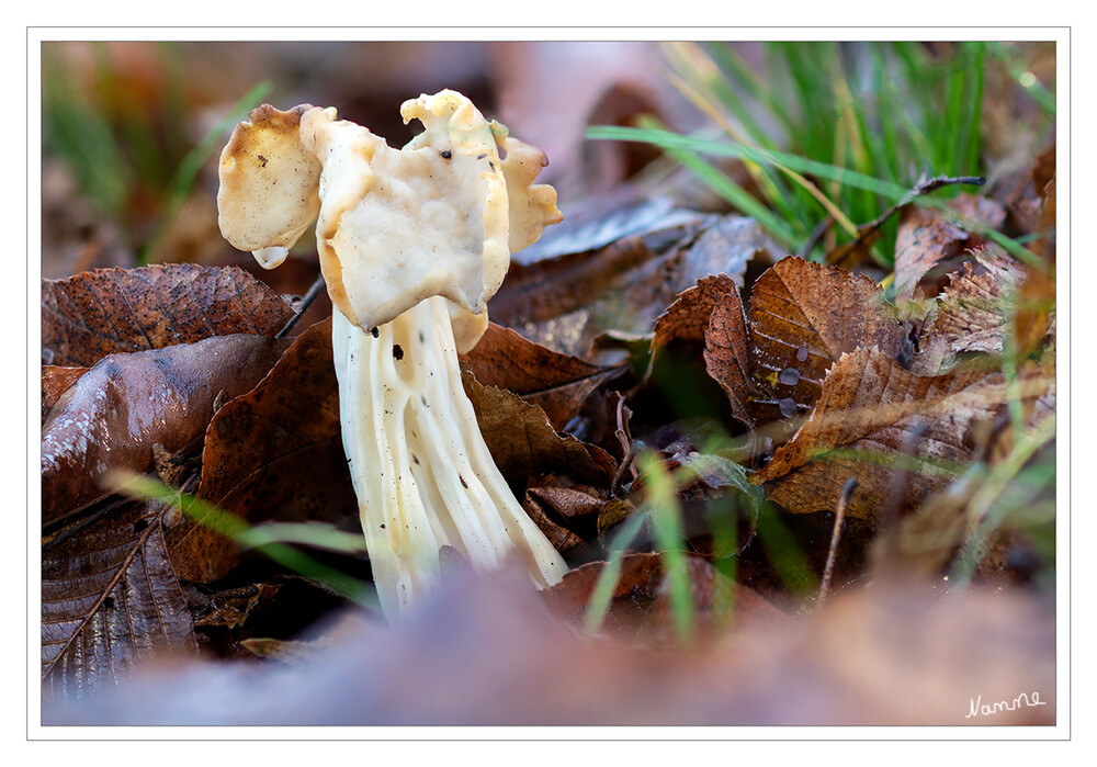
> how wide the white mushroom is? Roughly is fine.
~0.04 m
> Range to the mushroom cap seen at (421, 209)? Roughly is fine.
~0.23 m
